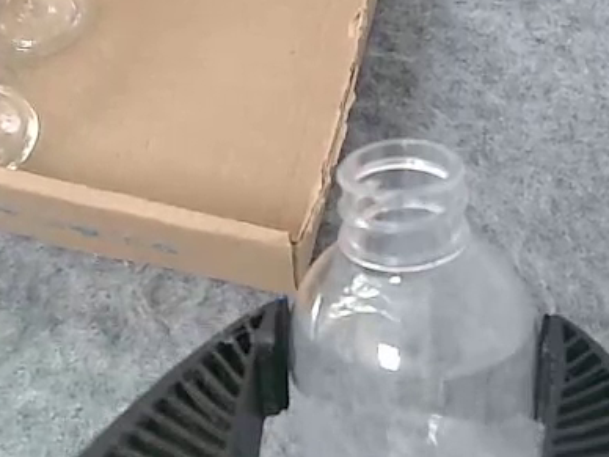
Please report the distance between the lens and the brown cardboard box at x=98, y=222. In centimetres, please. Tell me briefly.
21.9 cm or so.

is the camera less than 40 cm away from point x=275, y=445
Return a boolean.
True

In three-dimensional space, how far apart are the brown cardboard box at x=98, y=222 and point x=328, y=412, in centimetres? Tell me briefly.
Approximately 11.2 cm.

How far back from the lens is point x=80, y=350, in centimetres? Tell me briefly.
24.3 cm or so.

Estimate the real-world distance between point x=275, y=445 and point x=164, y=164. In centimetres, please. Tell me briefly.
I get 11.2 cm.

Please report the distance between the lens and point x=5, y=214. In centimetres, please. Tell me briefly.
Depth: 23.7 cm.

